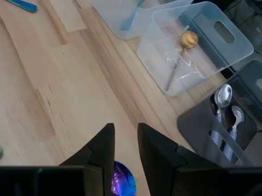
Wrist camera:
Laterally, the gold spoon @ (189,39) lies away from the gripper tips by 16.0 centimetres to the right.
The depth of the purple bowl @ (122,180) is 21.1 centimetres.
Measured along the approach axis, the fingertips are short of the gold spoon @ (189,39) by 31.7 centimetres.
